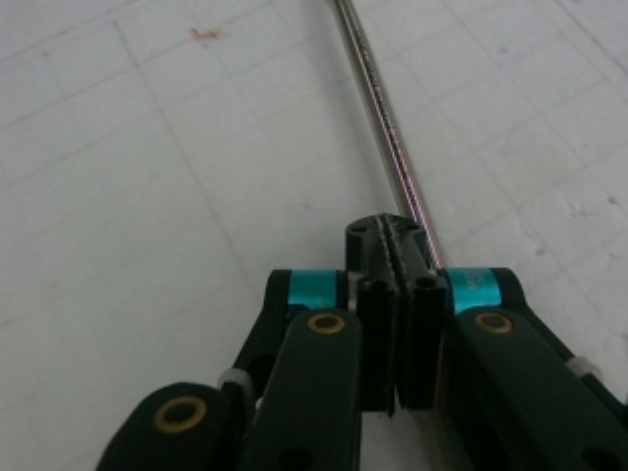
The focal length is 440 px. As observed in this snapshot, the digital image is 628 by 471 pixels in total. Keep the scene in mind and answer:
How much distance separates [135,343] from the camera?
114 mm

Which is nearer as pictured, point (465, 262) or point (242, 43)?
point (465, 262)

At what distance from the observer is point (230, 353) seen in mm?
111

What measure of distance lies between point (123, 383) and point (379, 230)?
0.074m

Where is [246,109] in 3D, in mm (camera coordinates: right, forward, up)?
(-20, 133, 38)

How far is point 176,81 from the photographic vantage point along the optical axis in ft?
0.454

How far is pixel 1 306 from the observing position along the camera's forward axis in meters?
0.120

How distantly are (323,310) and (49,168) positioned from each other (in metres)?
0.105

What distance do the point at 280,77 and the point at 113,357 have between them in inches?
3.63

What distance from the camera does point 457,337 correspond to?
66mm

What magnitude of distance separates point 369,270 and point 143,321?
0.066m

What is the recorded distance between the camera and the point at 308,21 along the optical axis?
0.142 meters

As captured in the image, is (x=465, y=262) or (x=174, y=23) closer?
(x=465, y=262)

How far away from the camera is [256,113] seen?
0.132 m

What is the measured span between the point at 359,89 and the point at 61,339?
0.107m

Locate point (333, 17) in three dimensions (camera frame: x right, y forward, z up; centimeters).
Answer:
(0.6, 14.2, 7.1)

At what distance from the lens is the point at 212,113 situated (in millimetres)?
134

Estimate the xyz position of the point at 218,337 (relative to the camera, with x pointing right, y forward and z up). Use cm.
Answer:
(-2.4, 11.2, -2.6)

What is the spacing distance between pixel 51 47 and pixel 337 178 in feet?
0.347

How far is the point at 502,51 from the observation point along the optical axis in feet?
0.432

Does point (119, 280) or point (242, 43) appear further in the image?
point (242, 43)
